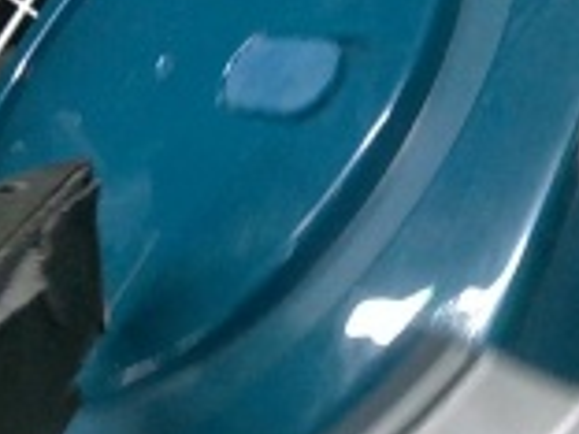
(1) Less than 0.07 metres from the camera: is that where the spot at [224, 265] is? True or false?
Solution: false
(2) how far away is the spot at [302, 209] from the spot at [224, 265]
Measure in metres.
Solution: 0.015 metres
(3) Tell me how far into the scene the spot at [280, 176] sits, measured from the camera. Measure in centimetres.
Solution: 11.0 centimetres
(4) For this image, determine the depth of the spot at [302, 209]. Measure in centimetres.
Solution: 9.9 centimetres
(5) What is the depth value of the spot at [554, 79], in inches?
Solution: 3.3 inches
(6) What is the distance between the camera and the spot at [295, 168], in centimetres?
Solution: 10.8 centimetres
